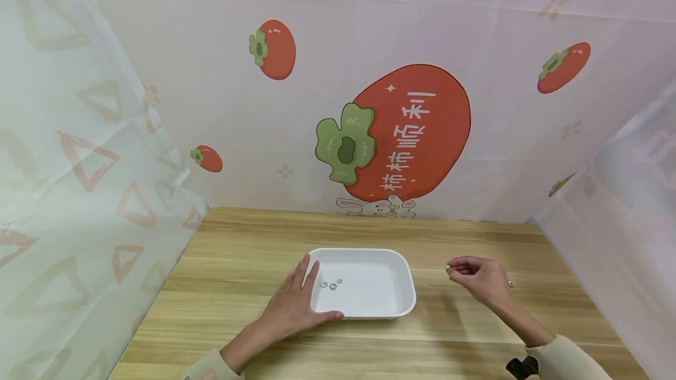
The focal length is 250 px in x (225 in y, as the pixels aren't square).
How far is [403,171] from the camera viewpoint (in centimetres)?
61.7

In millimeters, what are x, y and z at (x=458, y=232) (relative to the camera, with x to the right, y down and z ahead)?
(333, 138, 727)

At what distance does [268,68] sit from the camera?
41.4 centimetres

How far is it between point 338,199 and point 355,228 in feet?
0.34

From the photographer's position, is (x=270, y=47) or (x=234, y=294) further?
(x=234, y=294)

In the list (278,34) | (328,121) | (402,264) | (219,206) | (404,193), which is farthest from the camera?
(219,206)

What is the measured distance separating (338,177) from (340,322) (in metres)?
0.36

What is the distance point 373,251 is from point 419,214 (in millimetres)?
239

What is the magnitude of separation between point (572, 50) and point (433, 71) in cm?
23.3

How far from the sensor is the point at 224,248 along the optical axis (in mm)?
630

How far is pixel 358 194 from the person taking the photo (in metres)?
0.67

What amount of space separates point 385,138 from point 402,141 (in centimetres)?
4.1

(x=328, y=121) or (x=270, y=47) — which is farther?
(x=328, y=121)

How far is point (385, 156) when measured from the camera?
0.58 metres

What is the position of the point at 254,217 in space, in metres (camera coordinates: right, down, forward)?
(-0.265, 0.090, 0.734)

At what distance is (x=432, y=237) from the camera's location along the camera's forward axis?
27.64 inches

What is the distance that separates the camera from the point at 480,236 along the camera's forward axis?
2.366 feet

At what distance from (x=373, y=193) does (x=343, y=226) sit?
14.2 cm

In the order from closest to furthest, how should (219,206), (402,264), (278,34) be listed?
(278,34), (402,264), (219,206)

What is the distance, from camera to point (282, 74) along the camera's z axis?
1.376ft

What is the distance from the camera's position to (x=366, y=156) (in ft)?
1.87

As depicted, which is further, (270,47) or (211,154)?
(211,154)

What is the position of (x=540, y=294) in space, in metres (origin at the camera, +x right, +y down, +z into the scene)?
(0.469, 0.280, 0.595)
